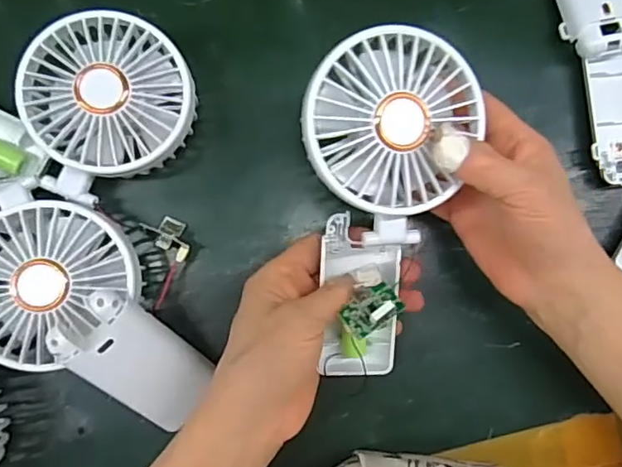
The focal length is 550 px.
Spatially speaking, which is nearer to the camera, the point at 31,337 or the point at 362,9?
the point at 31,337

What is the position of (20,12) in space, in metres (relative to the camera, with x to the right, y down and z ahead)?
(-0.171, -0.133, 0.357)

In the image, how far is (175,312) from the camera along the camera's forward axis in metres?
0.35

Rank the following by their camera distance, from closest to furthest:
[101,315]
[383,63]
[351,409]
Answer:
[383,63]
[101,315]
[351,409]

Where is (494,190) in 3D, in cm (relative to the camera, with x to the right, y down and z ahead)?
(8.6, -2.0, 24.4)

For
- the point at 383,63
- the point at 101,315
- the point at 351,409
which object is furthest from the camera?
the point at 351,409

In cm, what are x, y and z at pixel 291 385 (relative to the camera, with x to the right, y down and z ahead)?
(-0.8, 7.5, 27.4)

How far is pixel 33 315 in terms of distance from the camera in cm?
30.2

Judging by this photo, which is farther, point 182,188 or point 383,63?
point 182,188

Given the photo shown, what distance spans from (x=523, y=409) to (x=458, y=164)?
191 mm

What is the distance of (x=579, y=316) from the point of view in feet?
0.85

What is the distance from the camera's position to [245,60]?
0.35 metres

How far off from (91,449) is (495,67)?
1.153ft

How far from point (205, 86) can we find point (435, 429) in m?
0.26

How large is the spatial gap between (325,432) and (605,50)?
0.30 meters

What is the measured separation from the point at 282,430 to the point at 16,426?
16.4cm

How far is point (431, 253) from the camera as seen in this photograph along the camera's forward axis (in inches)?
13.71

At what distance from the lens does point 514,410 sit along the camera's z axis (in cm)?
34.3

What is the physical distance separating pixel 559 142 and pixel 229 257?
0.24m

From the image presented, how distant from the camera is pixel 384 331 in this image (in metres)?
0.32

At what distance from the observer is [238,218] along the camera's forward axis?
0.35 meters

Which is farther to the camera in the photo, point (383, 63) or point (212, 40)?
point (212, 40)

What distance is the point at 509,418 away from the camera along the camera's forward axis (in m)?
0.34
